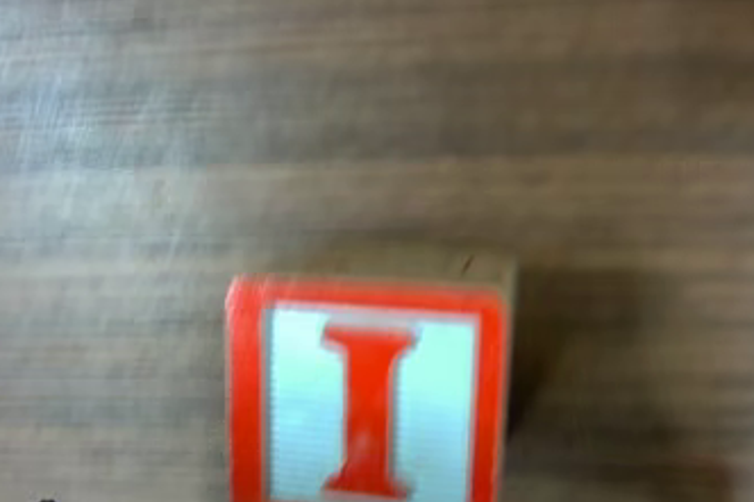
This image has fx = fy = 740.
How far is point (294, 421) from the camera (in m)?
0.077
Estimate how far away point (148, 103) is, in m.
0.106
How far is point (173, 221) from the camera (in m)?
0.108
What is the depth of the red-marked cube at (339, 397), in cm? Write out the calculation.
Actual span ≈ 2.9 cm
Edges: (231, 390), (503, 409)
Span in the image = √((503 − 231)² + (409 − 390)²) = 273 px
Distance from the camera = focal length × actual span ÷ span in the image = 740 × 2.9 ÷ 273 = 7.9 cm
